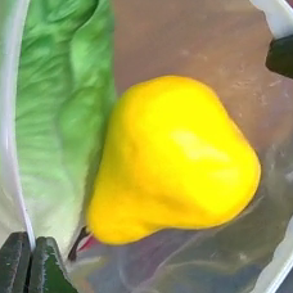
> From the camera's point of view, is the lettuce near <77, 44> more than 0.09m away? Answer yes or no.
yes
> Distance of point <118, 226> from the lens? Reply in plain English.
The estimated depth of point <118, 226> from the camera is 0.238m.
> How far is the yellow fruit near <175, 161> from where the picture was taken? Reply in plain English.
The camera is separated from the yellow fruit near <175, 161> by 0.215m.
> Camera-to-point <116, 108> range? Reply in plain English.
Point <116, 108> lies at roughly 0.225m from the camera.
